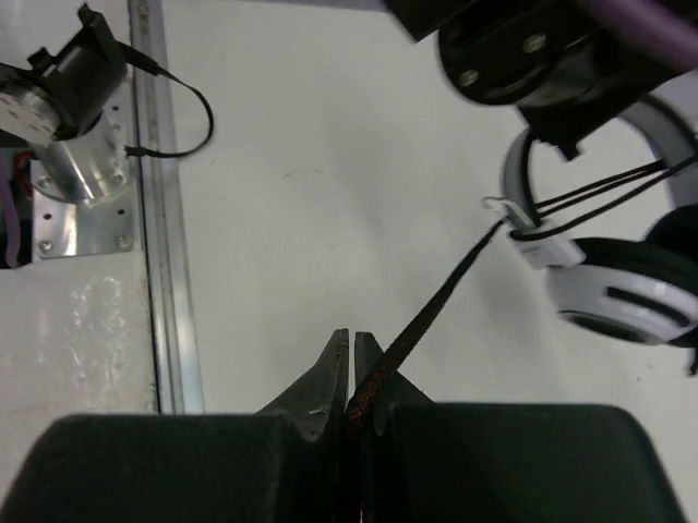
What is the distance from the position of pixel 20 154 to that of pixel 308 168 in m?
0.276

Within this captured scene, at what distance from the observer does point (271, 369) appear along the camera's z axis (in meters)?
0.404

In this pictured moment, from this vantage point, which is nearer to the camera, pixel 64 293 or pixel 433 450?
pixel 433 450

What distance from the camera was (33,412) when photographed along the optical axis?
1.109 feet

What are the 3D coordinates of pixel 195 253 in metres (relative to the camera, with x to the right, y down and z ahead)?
(-0.156, -0.011, 0.420)

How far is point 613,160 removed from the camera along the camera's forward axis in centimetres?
65.2

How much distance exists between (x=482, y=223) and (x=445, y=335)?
0.157 m

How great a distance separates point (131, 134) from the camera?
439 mm

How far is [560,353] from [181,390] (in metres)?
0.418

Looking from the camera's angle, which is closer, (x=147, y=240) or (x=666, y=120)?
(x=666, y=120)

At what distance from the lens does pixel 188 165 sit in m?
0.450

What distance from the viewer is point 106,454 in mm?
32

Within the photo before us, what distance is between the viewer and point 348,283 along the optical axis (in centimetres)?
45.7

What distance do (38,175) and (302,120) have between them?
0.274 metres

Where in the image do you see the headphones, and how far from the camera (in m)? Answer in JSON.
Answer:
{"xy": [611, 272], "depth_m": 0.287}

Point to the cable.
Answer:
(436, 299)

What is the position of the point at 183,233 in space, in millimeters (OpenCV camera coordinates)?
(-169, -31, 424)

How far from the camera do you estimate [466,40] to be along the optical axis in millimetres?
164

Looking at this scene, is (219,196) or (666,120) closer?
(666,120)
